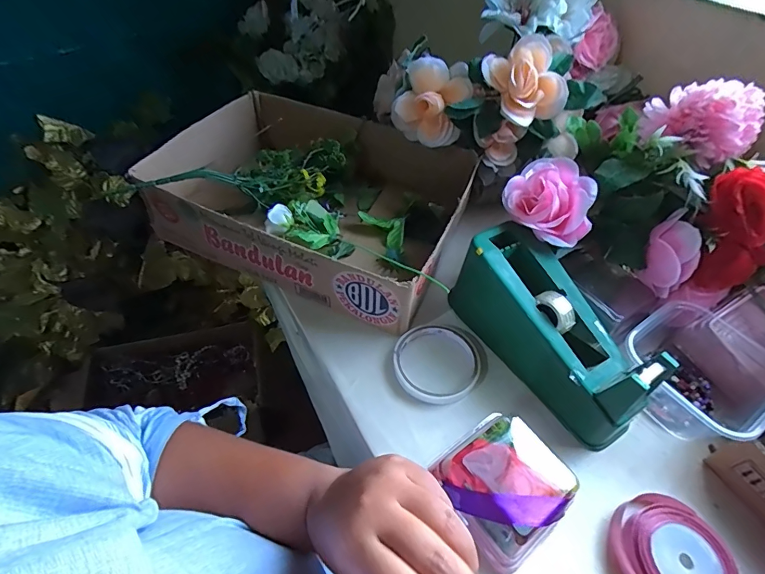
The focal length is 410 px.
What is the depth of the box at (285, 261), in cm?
53.7
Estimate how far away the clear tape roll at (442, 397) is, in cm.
42.1
